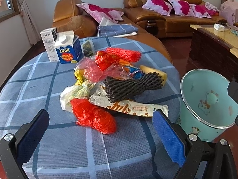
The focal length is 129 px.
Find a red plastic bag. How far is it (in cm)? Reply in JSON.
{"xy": [95, 117], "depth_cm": 21.2}
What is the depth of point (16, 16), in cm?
181.0
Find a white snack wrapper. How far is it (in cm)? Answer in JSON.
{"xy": [134, 107], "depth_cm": 21.9}
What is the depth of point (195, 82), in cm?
35.0
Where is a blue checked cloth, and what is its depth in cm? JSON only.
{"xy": [38, 83], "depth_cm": 39.0}
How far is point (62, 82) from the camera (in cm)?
37.7
